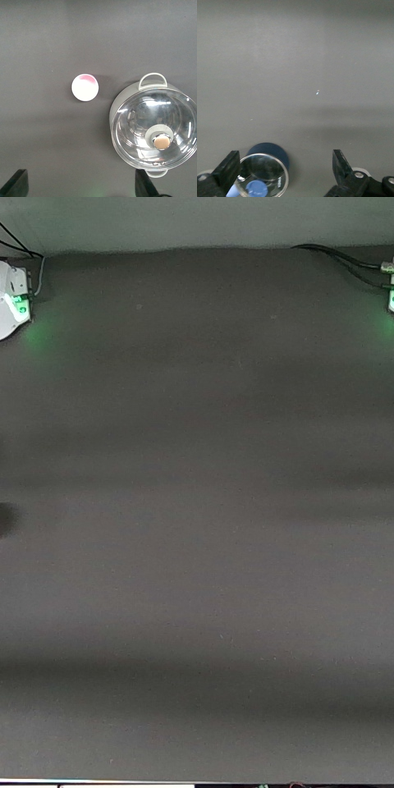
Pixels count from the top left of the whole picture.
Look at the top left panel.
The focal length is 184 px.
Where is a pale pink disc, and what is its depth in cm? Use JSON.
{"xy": [85, 87], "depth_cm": 53.0}
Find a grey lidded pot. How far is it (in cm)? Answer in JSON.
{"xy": [155, 133], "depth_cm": 43.8}
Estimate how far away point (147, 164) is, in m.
0.509
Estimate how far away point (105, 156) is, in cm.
66.9
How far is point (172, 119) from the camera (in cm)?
55.4
